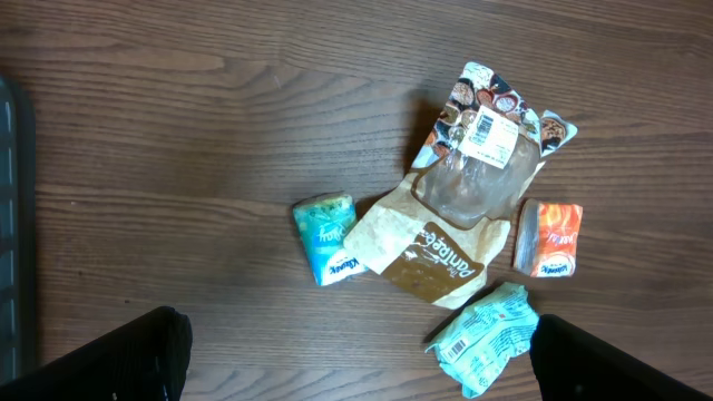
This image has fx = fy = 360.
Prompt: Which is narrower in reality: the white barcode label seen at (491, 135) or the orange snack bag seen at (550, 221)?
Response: white barcode label

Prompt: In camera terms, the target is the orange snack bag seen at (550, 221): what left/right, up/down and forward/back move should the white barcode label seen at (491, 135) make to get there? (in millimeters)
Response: 79 to the right, 73 down and 56 forward

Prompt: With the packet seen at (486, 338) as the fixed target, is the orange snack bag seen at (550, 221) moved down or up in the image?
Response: down

